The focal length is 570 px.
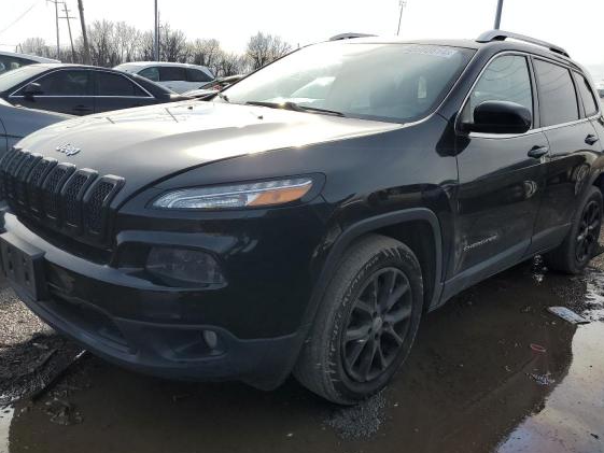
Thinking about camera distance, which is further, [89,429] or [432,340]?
[432,340]

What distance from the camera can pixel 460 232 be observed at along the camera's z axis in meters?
2.86

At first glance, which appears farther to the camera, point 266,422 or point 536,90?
point 536,90

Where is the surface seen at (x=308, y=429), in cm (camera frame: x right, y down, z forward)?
(3, 88, 245)

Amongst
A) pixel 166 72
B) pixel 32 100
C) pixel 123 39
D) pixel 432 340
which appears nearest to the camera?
pixel 432 340

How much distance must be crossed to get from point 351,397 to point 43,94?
20.6ft

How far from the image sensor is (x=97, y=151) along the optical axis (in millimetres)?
2274

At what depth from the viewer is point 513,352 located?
335 centimetres

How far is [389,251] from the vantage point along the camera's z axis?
97.1 inches

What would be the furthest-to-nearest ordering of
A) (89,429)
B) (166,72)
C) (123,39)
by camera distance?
1. (123,39)
2. (166,72)
3. (89,429)

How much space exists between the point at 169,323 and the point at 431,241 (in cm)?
134

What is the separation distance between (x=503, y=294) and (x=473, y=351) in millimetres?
1158

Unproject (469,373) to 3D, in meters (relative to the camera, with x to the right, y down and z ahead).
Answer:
(0.91, 0.80, 3.04)

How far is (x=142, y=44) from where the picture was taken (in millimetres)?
68947

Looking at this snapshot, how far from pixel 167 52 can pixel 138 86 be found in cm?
5430

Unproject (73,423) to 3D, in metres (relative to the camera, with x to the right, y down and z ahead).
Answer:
(-0.96, 0.83, 2.39)

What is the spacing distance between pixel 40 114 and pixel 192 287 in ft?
11.7

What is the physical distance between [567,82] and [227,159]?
3.28 meters

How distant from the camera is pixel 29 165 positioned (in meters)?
2.50

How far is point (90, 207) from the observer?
2090 mm

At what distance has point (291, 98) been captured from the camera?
330cm

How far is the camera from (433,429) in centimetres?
251
